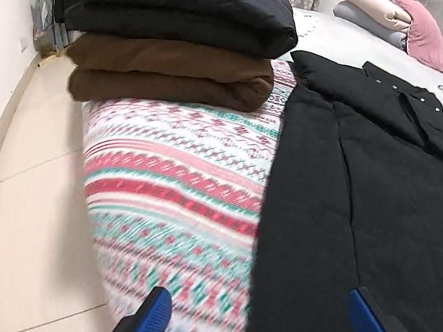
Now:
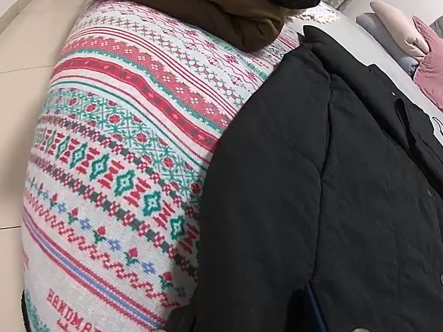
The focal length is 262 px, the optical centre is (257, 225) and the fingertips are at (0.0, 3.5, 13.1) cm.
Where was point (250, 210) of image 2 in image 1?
[300, 284]
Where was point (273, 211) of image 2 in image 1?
[317, 277]
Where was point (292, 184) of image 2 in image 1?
[327, 245]
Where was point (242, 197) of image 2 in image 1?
[291, 276]
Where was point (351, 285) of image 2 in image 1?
[394, 312]
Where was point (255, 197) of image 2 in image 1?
[301, 272]
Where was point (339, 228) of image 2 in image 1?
[375, 266]
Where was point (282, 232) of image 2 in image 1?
[329, 292]
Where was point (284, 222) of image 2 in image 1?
[329, 283]
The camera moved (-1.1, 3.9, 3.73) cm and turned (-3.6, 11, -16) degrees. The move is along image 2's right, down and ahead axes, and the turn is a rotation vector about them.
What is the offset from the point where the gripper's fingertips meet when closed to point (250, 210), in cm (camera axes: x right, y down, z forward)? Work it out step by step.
Same point in image 1: (300, 284)
Lens distortion: small
Without the rotation = (300, 284) rotated by (3.6, -11, 16) degrees = (234, 269)
Disparity in y = 269 − 210 = 59 px
Pixels from centre = 269 − 225 = 44 px
Depth = (focal length × move down − pixels from centre × move ahead) / disparity = (262 × 3.9 − 44 × 3.73) / 59 = (1021.8 − 164.12) / 59 = 857.68 / 59 = 14.5 cm
Right of the camera = (x − centre x) × depth / focal length = (250 − 257) × 14.5 / 262 = -0.4 cm
Down from the camera = (y − centre y) × depth / focal length = (210 − 225) × 14.5 / 262 = -0.8 cm
From the fingertips = (right, down, depth) − fingertips = (-0.4, -0.8, 14.5) − (0.0, 3.5, 13.1) = (-0.4, -4.3, 1.4) cm
Is that point where the fingertips would close? no
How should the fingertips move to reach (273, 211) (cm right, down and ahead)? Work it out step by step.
Same point in image 1: (317, 277)
Lens distortion: small
Without the rotation = (317, 277) rotated by (3.6, -11, 16) degrees = (252, 267)
Disparity in y = 267 − 211 = 56 px
Pixels from centre = 267 − 225 = 42 px
Depth = (focal length × move down − pixels from centre × move ahead) / disparity = (262 × 3.9 − 42 × 3.73) / 56 = (1021.8 − 156.66) / 56 = 865.14 / 56 = 15.4 cm
Right of the camera = (x − centre x) × depth / focal length = (273 − 257) × 15.4 / 262 = 0.9 cm
Down from the camera = (y − centre y) × depth / focal length = (211 − 225) × 15.4 / 262 = -0.8 cm
From the fingertips = (right, down, depth) − fingertips = (0.9, -0.8, 15.4) − (0.0, 3.5, 13.1) = (0.9, -4.3, 2.3) cm
Is that point where the fingertips would close? no
